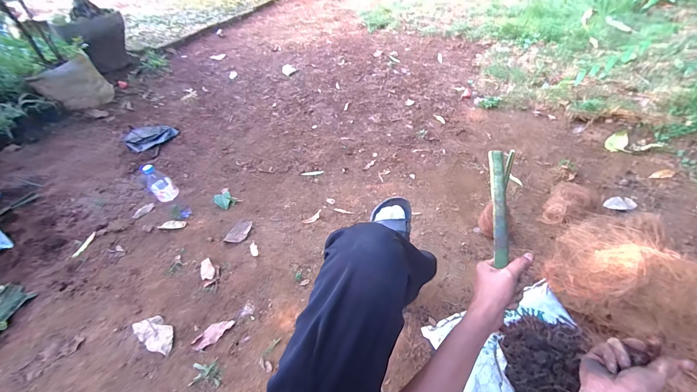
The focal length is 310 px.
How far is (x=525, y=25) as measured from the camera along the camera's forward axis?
6.914ft

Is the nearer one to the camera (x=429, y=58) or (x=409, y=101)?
(x=409, y=101)

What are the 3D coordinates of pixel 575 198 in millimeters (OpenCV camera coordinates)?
(660, 6, 914)

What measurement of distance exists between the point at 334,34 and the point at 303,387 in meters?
2.510

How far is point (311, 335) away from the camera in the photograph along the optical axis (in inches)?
14.13

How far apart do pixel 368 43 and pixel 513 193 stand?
5.382 ft

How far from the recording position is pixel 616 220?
2.649 feet

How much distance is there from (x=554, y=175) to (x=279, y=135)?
1.130 metres

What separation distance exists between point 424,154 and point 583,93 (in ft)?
2.887

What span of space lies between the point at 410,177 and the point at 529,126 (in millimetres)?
632

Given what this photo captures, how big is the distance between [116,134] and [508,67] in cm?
209.4

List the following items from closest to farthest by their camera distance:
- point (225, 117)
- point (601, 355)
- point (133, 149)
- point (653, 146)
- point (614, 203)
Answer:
1. point (601, 355)
2. point (614, 203)
3. point (653, 146)
4. point (133, 149)
5. point (225, 117)

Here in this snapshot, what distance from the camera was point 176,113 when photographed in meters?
1.694

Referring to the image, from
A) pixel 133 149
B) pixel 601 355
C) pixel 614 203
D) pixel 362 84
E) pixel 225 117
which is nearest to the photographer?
pixel 601 355

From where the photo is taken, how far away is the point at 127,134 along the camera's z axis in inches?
59.26

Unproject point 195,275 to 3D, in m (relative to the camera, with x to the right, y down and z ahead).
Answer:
(-0.464, 0.241, 0.953)

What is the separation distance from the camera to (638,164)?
1.140 metres

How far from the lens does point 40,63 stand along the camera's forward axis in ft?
5.070

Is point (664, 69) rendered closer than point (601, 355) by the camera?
No

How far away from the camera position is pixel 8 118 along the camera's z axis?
1439 mm

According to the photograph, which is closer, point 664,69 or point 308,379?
point 308,379

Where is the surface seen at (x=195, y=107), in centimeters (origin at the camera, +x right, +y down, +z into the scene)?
(-83.4, -48.3, 172.0)

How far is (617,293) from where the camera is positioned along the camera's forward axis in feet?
2.066
